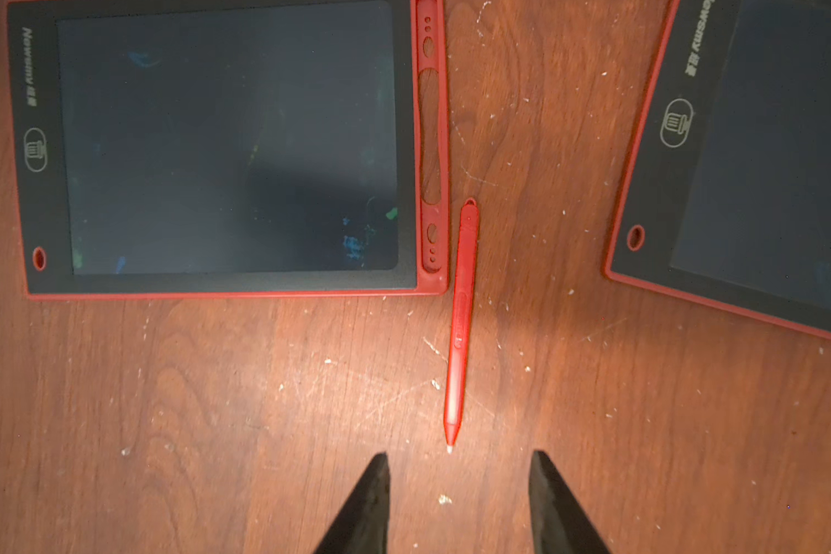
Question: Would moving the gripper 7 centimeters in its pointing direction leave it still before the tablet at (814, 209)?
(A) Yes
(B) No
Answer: (A)

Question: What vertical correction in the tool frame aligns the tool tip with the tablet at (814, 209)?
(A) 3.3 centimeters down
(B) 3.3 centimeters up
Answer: (B)

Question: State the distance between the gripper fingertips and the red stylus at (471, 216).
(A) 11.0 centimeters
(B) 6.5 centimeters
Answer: (A)

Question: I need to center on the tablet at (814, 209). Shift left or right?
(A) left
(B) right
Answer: (B)

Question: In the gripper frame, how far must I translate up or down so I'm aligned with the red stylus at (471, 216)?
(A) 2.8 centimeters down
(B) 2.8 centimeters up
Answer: (B)

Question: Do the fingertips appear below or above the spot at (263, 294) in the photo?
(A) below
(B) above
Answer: (A)

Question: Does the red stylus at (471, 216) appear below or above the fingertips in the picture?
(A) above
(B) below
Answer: (A)

